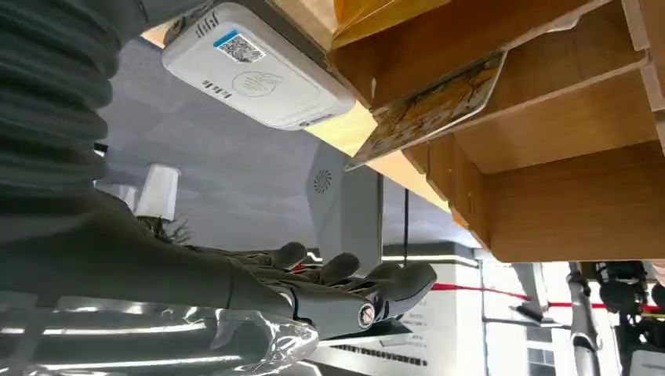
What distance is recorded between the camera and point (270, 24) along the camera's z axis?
0.20m

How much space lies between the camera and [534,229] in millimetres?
218

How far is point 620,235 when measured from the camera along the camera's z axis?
0.608 ft

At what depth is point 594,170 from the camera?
20.1cm

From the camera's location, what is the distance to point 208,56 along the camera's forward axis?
209mm

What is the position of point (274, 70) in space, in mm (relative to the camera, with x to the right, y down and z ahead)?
(-38, -78, 220)

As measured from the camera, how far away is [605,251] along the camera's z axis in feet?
0.62

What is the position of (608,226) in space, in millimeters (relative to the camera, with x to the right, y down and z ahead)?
(156, 21, 191)

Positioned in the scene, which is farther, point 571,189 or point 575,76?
point 571,189

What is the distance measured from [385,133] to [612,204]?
154 mm

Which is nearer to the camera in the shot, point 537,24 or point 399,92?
point 537,24

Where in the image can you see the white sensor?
(259, 73)

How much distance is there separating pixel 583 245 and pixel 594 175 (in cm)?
4.3

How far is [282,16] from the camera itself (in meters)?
0.21

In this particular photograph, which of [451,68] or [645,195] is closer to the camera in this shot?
[451,68]

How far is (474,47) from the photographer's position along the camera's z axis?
126 mm

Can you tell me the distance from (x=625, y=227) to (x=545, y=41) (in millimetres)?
123

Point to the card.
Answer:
[434,106]

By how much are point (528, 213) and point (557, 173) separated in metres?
0.03
